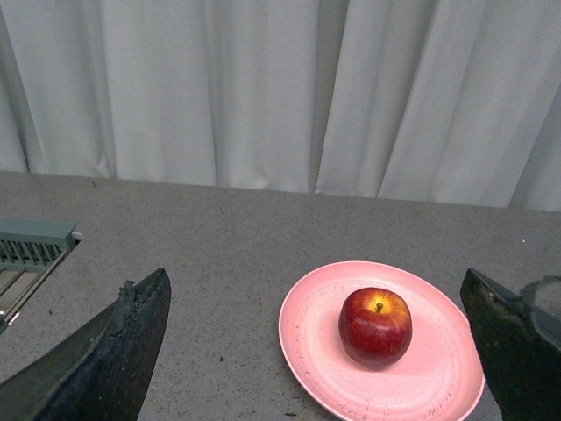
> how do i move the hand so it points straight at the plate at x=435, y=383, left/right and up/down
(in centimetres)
Right 15.5 cm, down 27.3 cm
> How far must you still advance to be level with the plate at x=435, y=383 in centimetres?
15.1 cm
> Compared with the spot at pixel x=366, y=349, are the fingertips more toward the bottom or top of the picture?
Top
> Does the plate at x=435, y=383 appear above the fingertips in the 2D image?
No
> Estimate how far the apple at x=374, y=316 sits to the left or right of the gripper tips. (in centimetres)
Right 8.7 cm
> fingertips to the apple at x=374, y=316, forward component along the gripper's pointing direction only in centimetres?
17.8 cm
